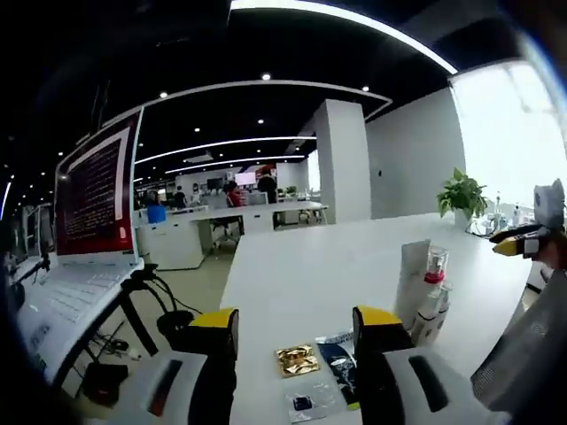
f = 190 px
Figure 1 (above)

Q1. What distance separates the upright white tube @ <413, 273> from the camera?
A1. 21.4 centimeters

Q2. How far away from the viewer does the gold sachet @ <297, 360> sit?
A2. 24.4 centimeters

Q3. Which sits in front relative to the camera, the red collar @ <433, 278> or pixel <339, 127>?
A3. The red collar @ <433, 278>

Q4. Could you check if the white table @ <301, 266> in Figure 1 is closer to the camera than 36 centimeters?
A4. No

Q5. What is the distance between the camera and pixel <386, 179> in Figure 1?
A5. 312.6 centimeters

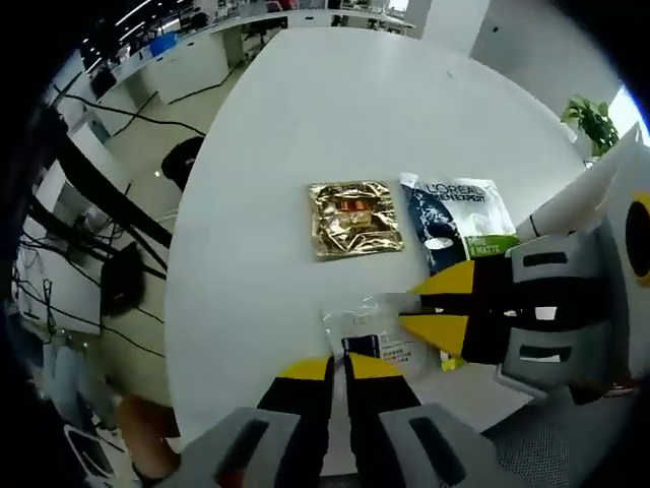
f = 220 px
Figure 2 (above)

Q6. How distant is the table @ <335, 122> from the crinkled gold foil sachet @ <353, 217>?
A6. 12.1 centimeters

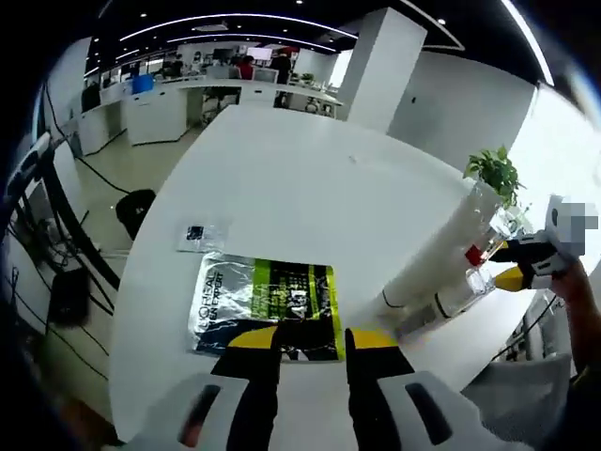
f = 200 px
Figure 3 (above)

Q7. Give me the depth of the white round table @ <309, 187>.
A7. 37.1 centimeters

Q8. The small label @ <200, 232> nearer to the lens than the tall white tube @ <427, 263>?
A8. No

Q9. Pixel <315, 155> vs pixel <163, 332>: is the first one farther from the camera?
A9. Yes

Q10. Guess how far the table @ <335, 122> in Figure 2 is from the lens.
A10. 19.4 centimeters

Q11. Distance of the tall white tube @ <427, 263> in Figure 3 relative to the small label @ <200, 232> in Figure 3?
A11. 26.3 centimeters

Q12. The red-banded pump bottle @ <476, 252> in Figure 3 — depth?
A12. 14.0 centimeters

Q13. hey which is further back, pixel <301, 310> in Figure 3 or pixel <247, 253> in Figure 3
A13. Pixel <247, 253> in Figure 3

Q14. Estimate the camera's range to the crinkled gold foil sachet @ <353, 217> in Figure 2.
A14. 15.3 centimeters

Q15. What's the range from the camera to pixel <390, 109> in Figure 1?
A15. 261.9 centimeters

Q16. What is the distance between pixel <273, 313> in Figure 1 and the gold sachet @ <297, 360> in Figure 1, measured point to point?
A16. 14.7 centimeters

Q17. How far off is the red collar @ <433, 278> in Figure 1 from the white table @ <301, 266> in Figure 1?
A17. 46.4 centimeters

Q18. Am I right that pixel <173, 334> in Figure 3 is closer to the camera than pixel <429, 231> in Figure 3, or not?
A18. Yes

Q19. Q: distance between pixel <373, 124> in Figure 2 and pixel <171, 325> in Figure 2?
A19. 26.5 centimeters

